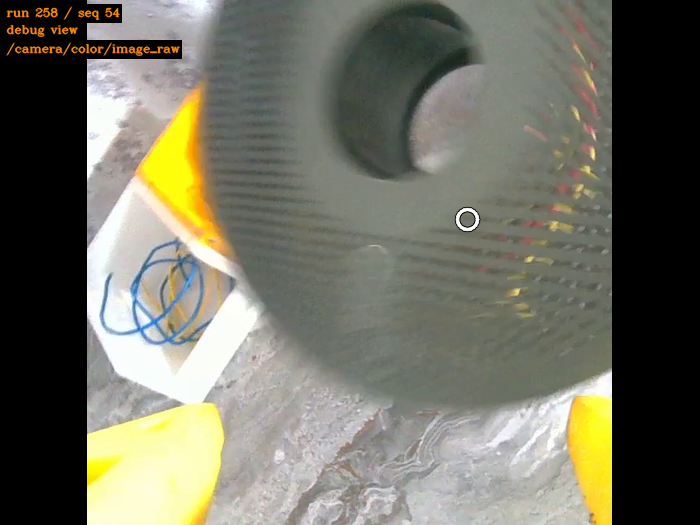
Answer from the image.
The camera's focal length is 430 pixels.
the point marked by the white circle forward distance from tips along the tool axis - 4.2 centimeters.
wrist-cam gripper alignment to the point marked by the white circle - 2.1 centimeters right and 3.2 centimeters up.
